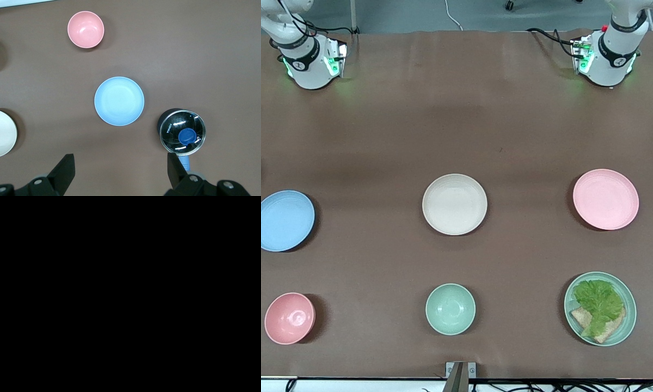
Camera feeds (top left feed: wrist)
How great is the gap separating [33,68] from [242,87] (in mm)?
878

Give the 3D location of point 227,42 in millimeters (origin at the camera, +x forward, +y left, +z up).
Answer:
(645, -395, 232)

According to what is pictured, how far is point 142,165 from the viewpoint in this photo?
680mm

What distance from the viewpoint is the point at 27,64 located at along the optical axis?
0.644m

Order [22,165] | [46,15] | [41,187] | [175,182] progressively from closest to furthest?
[41,187]
[175,182]
[46,15]
[22,165]

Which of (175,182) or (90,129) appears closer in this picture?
(175,182)

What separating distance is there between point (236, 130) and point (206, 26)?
1.493ft

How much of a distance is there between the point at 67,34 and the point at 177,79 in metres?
0.484

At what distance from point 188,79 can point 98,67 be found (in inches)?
14.74

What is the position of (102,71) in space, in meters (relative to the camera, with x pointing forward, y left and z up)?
(0.650, 0.121, 0.111)

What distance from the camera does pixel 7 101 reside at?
25.68 inches

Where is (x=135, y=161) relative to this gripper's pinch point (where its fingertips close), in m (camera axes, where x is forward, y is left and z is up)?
(0.515, -0.027, -0.211)

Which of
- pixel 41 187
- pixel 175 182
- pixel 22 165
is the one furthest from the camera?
pixel 22 165

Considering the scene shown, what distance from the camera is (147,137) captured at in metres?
0.672

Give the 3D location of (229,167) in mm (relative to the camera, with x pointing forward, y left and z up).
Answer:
(685, -427, -302)

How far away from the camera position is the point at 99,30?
2.040ft

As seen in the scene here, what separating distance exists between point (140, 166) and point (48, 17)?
724 mm

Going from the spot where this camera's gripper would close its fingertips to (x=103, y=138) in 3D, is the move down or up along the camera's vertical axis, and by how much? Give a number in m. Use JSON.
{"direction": "down", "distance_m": 0.108}

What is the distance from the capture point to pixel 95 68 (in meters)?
0.649

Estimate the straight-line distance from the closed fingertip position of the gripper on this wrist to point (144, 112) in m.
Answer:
0.506

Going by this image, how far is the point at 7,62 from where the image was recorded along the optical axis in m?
0.642

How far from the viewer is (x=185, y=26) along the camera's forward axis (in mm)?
639

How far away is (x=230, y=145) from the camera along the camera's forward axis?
26.67 inches

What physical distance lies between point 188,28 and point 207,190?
666 millimetres

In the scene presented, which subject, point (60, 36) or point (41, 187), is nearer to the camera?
point (41, 187)

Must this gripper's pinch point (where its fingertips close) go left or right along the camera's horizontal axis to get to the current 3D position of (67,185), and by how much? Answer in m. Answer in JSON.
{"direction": "left", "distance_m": 0.043}

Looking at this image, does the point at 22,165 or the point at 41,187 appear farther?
the point at 22,165
